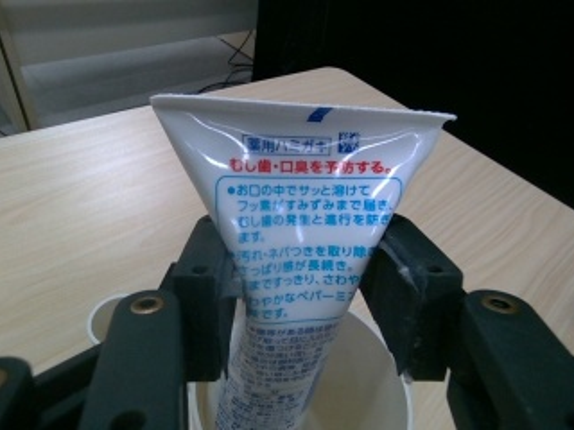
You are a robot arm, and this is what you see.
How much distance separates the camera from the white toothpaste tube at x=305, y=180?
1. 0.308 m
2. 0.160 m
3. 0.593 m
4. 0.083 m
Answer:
4. 0.083 m
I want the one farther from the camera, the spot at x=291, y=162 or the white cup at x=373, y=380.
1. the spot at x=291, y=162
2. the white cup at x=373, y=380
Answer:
2. the white cup at x=373, y=380
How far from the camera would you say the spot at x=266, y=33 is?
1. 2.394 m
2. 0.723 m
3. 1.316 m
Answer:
3. 1.316 m
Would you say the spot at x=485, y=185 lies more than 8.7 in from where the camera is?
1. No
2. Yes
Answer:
2. Yes
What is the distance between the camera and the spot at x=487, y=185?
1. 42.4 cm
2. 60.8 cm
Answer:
1. 42.4 cm
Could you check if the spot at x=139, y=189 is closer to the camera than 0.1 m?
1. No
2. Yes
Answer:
1. No
